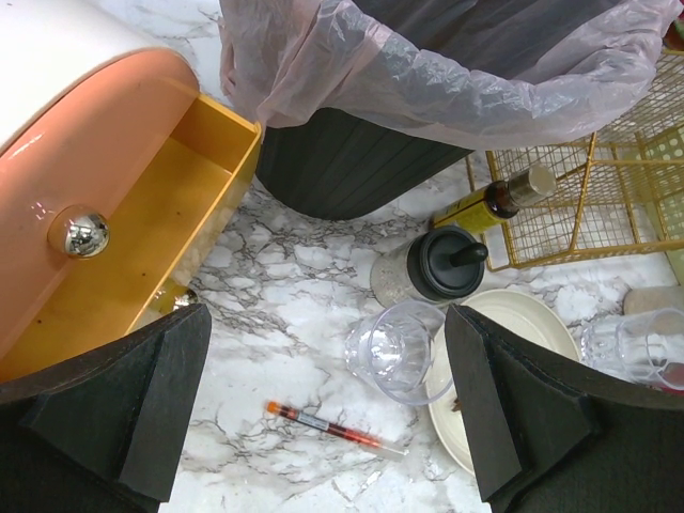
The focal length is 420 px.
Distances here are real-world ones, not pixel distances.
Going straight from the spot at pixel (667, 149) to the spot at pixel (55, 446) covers sixty-seven centimetres.
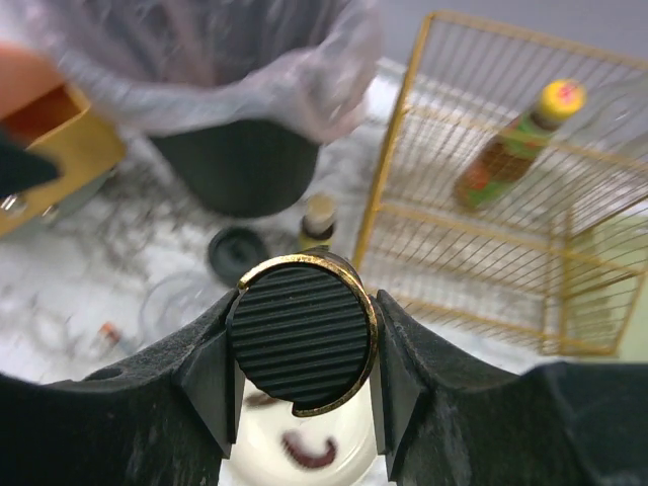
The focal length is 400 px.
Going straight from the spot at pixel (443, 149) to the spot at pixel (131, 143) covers forty-four centimetres.
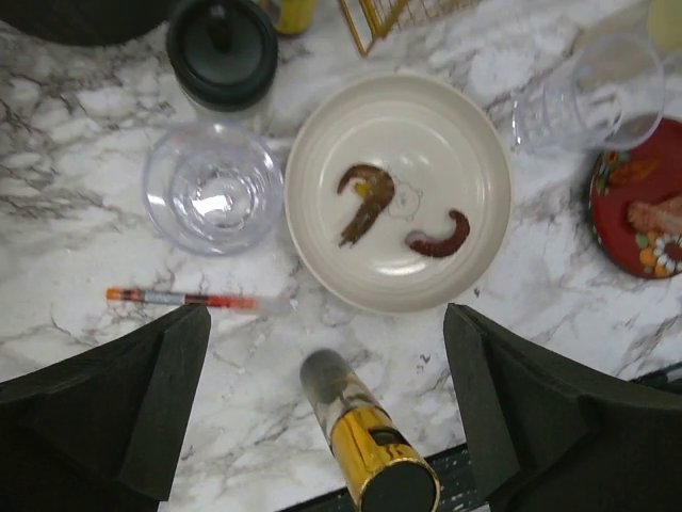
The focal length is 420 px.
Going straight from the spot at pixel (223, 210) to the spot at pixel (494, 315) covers twenty-seven centimetres.
